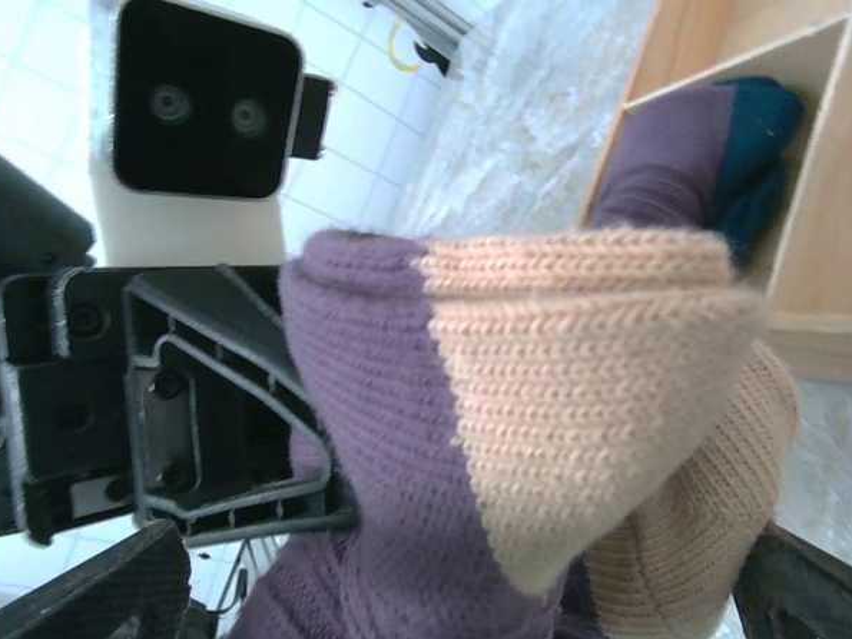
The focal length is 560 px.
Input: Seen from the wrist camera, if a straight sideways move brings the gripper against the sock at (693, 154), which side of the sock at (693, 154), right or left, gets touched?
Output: left
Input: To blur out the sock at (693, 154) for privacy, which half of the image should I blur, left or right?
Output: right
